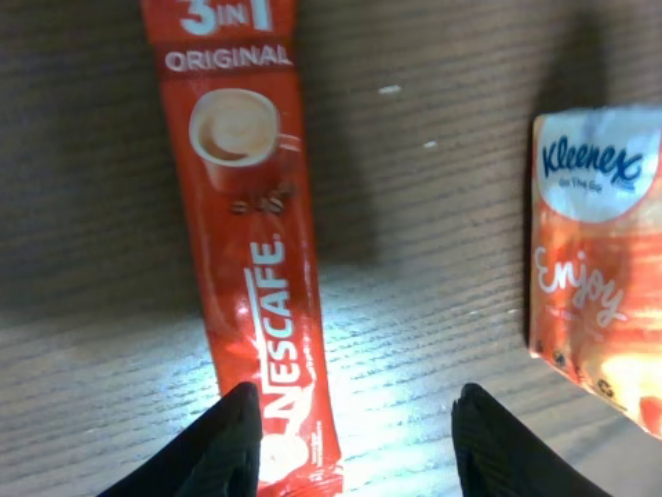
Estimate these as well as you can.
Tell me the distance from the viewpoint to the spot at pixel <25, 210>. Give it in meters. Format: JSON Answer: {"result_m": 0.102}
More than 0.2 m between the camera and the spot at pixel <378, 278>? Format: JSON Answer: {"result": false}
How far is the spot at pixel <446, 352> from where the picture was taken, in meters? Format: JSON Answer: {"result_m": 0.134}
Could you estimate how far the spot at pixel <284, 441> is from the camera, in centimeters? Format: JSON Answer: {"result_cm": 11.4}
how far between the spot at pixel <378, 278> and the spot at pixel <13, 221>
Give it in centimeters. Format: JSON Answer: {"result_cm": 8.7}
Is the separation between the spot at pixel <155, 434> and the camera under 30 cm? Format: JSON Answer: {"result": true}
